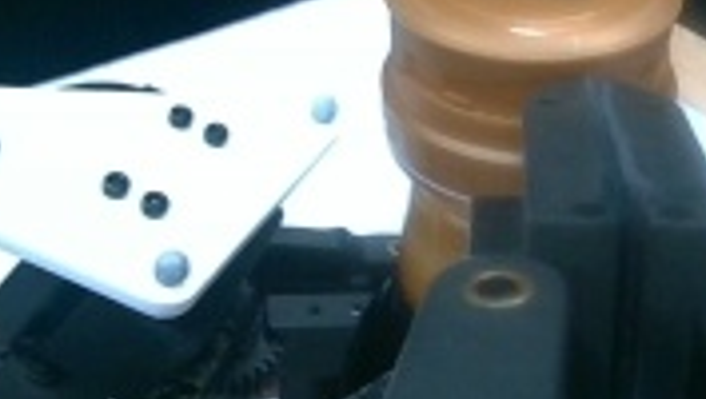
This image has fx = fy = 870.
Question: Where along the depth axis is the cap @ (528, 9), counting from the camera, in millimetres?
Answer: 107

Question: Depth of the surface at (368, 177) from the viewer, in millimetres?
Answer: 447

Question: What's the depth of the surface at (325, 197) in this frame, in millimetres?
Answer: 437

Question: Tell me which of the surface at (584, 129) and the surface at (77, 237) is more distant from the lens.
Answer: surface at (77, 237)

